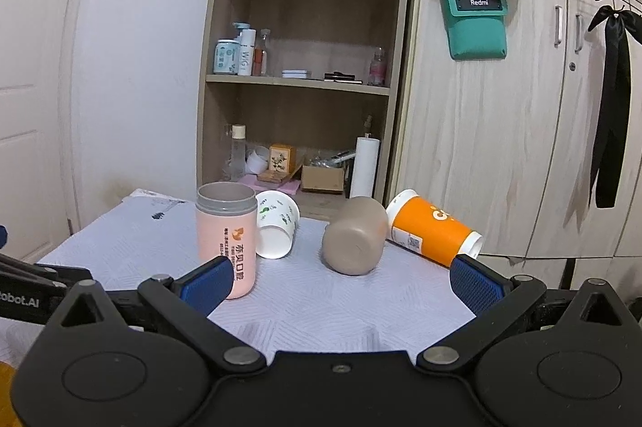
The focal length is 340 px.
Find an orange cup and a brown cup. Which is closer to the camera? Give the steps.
Orange cup: at (428, 229), depth ≈ 45.1 cm
Brown cup: at (355, 242), depth ≈ 38.9 cm
Compare the depths: 38.9 < 45.1
Answer: brown cup
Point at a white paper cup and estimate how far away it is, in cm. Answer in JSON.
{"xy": [277, 231], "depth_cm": 41.1}
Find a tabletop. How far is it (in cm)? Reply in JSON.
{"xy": [327, 303], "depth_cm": 34.7}
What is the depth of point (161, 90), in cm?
113.2
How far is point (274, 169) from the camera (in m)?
1.01
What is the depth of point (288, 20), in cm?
97.4
